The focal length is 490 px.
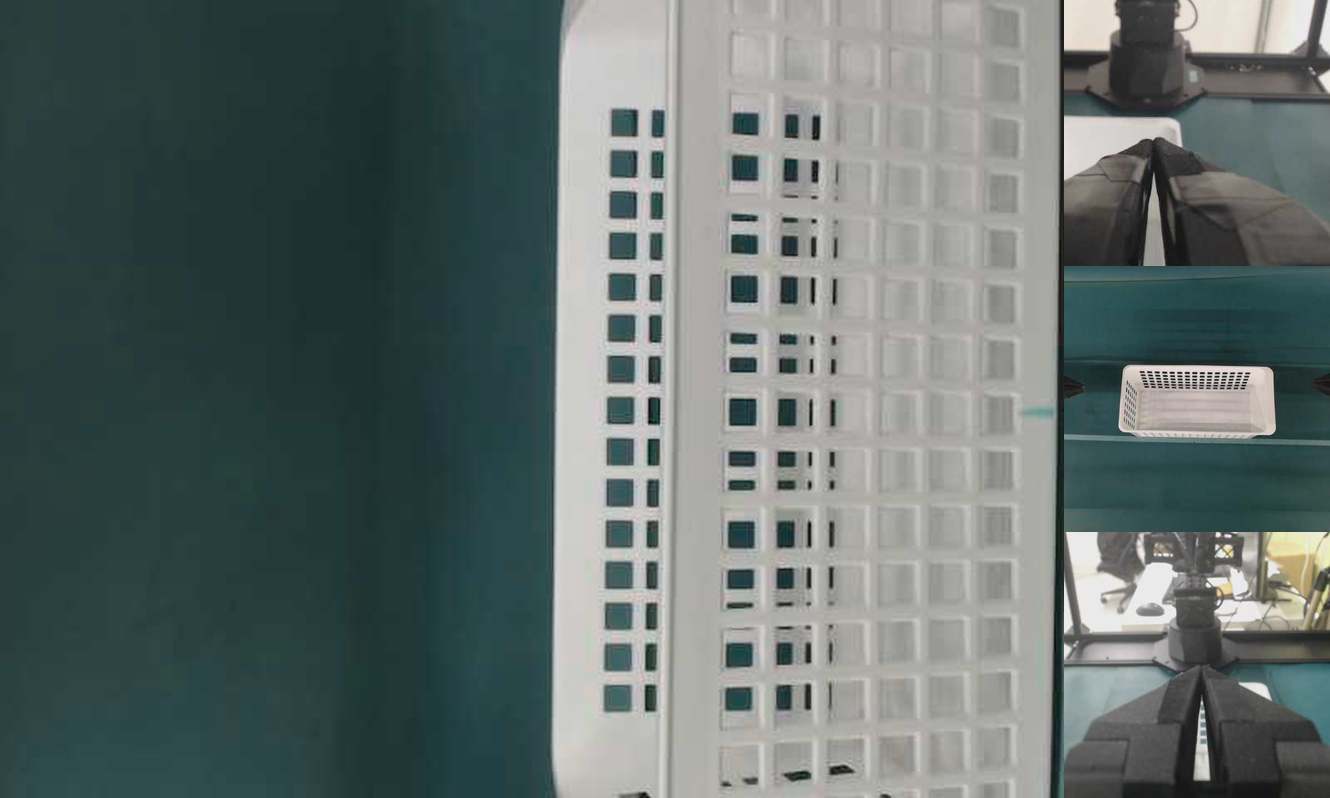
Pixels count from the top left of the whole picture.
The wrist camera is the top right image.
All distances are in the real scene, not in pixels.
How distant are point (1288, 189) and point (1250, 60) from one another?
14.53 inches

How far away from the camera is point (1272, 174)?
0.659 meters

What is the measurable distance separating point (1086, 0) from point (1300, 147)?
84.5 centimetres

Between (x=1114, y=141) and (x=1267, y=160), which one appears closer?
(x=1114, y=141)

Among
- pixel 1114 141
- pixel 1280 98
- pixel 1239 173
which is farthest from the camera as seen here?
pixel 1280 98

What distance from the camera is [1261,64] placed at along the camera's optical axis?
0.944 m

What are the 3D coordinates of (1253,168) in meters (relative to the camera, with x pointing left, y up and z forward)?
(-0.075, -0.048, 0.665)

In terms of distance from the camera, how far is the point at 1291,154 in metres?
0.706

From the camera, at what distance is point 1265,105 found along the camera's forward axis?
81.8 cm

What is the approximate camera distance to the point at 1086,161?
1.747ft

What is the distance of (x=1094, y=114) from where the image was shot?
2.412 ft

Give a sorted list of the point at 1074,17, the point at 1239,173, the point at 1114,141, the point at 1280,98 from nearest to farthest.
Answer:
the point at 1114,141 < the point at 1239,173 < the point at 1280,98 < the point at 1074,17

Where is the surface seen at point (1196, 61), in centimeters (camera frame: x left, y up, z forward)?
(0.1, 13.6, 93.4)

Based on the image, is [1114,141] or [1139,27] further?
[1139,27]

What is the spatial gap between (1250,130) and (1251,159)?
7.6cm

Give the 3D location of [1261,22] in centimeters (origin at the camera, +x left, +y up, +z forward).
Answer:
(-18.2, 31.0, 138.7)

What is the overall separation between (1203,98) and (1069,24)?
2.299 feet

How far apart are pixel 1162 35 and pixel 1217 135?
0.605 ft

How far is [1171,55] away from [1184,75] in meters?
0.079

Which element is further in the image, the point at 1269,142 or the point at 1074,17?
the point at 1074,17

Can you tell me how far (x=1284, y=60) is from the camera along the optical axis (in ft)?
3.104

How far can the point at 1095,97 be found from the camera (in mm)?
776

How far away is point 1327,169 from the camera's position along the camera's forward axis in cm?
68.3
